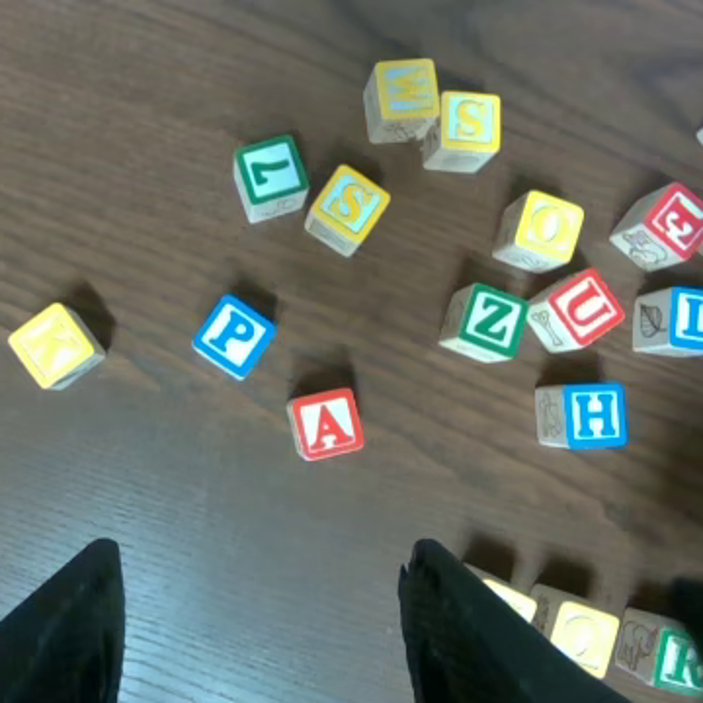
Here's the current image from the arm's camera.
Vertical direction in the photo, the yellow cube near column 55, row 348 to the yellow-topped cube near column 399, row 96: up.
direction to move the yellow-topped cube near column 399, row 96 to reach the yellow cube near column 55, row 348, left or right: left
